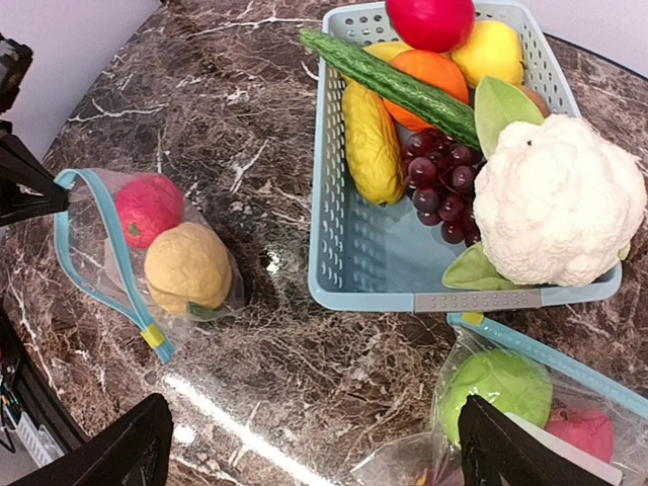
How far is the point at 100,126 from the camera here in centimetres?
48.0

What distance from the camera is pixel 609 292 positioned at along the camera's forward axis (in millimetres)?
161

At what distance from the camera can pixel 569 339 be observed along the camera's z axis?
22.9cm

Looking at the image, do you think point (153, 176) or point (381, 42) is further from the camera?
point (381, 42)

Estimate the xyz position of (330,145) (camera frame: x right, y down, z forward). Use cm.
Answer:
(1.3, -7.9, 27.1)

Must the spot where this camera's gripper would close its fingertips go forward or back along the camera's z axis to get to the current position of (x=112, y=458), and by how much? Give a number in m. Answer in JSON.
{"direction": "back", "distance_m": 0.033}

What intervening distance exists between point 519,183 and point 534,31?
0.206 metres

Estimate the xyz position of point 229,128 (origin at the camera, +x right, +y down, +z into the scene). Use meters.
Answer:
(-0.101, -0.137, 0.389)

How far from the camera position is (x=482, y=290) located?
0.190 meters

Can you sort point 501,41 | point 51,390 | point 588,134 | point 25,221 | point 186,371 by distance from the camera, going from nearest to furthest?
point 588,134
point 501,41
point 186,371
point 51,390
point 25,221

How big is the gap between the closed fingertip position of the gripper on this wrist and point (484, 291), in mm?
137

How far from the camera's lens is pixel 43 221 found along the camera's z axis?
45.1cm

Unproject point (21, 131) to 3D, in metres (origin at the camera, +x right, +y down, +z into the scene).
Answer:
(-0.553, -0.212, 0.468)

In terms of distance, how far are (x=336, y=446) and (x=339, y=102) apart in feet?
0.993

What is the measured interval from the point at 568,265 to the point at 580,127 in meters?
0.081

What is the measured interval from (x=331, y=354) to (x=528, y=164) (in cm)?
20.7

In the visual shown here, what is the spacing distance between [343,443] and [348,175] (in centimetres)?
23.4

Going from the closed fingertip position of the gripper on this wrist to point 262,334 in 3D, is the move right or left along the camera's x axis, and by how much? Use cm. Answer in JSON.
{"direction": "left", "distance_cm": 4.7}

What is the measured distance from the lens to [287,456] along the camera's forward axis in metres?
0.259

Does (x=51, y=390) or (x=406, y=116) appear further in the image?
(x=51, y=390)

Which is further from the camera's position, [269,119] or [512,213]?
[269,119]

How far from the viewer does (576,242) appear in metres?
0.145

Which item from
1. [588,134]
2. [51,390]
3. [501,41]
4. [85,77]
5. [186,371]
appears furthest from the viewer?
[85,77]

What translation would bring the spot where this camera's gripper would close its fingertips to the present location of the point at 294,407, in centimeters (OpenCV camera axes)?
(-1.8, 8.7, 17.9)

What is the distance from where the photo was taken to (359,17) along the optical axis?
0.994 ft

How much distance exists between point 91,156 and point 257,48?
0.306 metres

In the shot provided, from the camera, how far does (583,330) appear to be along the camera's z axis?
8.93 inches
